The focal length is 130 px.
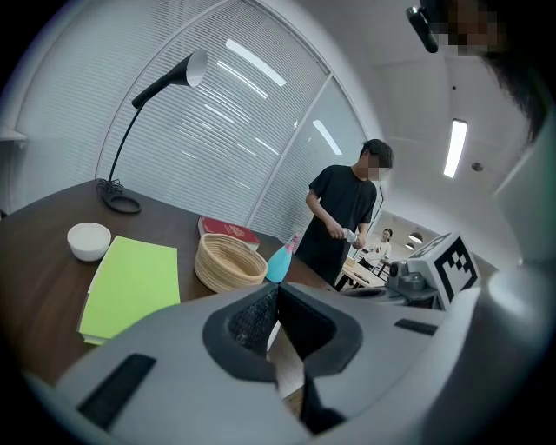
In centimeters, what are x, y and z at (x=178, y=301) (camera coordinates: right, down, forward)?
(-17.3, 14.1, 17.5)

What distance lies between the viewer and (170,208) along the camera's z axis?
54.6cm

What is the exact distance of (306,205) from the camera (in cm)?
123.3

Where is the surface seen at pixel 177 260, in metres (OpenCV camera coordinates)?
(-0.271, 0.107, 0.296)

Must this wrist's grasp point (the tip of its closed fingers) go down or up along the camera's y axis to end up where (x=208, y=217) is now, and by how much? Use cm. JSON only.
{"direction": "up", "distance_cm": 6.7}

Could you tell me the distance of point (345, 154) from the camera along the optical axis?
1289 millimetres

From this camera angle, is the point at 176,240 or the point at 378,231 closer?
the point at 176,240

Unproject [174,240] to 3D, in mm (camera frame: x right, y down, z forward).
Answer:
(-337, 64, 360)

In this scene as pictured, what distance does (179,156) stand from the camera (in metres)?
0.568

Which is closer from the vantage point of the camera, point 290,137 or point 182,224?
point 182,224

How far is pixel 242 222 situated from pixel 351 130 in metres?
1.537

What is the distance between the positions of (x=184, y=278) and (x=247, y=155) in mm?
760

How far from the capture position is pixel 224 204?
0.819 metres

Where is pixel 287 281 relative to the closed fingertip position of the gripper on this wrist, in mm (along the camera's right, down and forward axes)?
(32, 187, 382)

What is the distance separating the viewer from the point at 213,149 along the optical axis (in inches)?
25.81

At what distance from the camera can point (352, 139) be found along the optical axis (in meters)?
1.269

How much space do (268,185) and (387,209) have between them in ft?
11.425

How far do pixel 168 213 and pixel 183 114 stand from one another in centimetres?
53.1

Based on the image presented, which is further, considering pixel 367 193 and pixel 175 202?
pixel 367 193

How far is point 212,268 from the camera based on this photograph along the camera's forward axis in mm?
264

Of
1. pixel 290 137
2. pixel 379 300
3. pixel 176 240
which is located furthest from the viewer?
pixel 290 137

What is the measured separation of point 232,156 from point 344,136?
1.208m

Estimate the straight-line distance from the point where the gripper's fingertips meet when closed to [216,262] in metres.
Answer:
0.205

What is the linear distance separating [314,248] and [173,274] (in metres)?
0.858

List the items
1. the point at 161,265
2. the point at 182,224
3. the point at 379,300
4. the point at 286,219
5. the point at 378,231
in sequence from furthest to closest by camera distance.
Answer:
the point at 378,231 > the point at 286,219 > the point at 182,224 > the point at 161,265 > the point at 379,300

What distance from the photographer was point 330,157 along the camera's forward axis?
118.2cm

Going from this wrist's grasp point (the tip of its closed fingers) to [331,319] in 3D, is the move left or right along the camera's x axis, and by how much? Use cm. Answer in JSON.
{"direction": "right", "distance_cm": 1.8}
